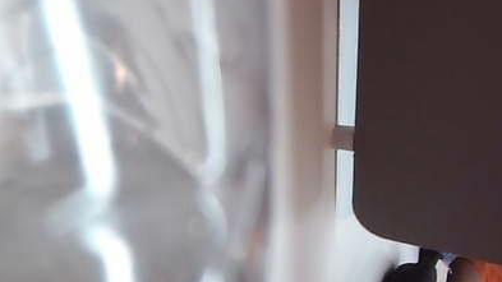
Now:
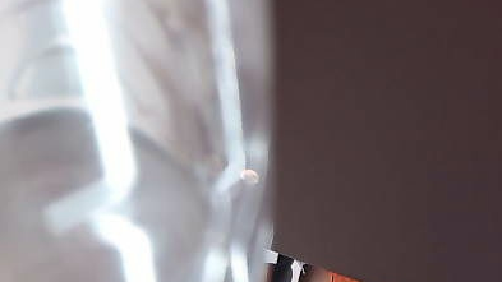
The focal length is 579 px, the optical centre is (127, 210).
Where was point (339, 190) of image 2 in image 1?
[473, 170]
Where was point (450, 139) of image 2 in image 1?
out of view
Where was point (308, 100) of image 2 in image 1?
[425, 80]
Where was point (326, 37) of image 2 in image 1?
[435, 13]
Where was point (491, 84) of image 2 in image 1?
out of view
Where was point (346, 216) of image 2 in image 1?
[485, 197]
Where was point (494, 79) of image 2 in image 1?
out of view
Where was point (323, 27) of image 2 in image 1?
[431, 4]
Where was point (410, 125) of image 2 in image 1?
out of view
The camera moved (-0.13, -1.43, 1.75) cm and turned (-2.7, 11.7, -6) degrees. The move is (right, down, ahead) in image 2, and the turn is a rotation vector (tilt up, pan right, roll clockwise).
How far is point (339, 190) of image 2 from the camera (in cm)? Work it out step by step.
Same point in image 1: (473, 170)
Lens distortion: small
Without the rotation = (473, 170) rotated by (2.7, -11.7, 6) degrees = (332, 175)
Parallax in y = 175 - 190 = -15 px
Pixels from centre = 175 - 210 = -35 px
Depth = (focal length × move down - pixels from centre × move ahead) / parallax = (579 × (-1.43) - (-35) × 1.75) / (-15) = (-827.97 - (-61.25)) / (-15) = -766.72 / (-15) = 51.1 cm
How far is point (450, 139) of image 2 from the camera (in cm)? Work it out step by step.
Same point in image 1: out of view, so can't triangulate
Estimated depth ≈ 44.1 cm
